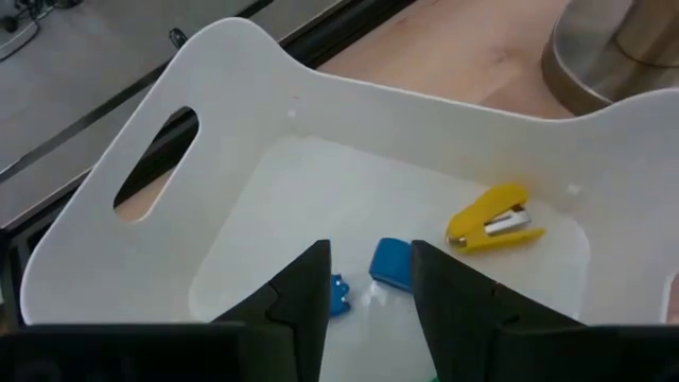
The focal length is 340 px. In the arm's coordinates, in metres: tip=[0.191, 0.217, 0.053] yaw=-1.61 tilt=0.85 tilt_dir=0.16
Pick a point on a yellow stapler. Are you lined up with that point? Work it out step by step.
Yellow stapler: pixel (484, 228)
Going straight down, the gripper lands at: (392, 293)
Error right in the picture ~ 0.044 m
Error up in the picture ~ 0.024 m
Picture right, in the arm's axes = (cos(yaw), sin(yaw)) = (cos(-1.61), sin(-1.61)) = (-0.039, -0.999)
Picture up, in the arm's axes = (-sin(yaw), cos(yaw)) = (0.999, -0.039)
Move = error right * picture right + error up * picture up = 0.044 * (-0.039, -0.999) + 0.024 * (0.999, -0.039) = (0.022, -0.045) m
Target = tip + move = (0.191, 0.217) + (0.022, -0.045) = (0.213, 0.172) m
Length of the move = sqrt(0.022**2 + (-0.045)**2) = 0.050 m
Lined up (within 0.02 m)? 0.050 >= 0.02, so no
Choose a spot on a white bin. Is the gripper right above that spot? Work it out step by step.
White bin: pixel (347, 160)
Going straight down, the gripper lands at: (392, 293)
Error right in the picture ~ -0.020 m
Error up in the picture ~ 0.074 m
Picture right, in the arm's axes = (cos(yaw), sin(yaw)) = (cos(-1.61), sin(-1.61)) = (-0.039, -0.999)
Picture up, in the arm's axes = (-sin(yaw), cos(yaw)) = (0.999, -0.039)
Move = error right * picture right + error up * picture up = -0.020 * (-0.039, -0.999) + 0.074 * (0.999, -0.039) = (0.075, 0.017) m
Target = tip + move = (0.191, 0.217) + (0.075, 0.017) = (0.266, 0.234) m
Length of the move = sqrt(0.075**2 + 0.017**2) = 0.077 m
Lined up (within 0.02 m)? 0.077 >= 0.02, so no
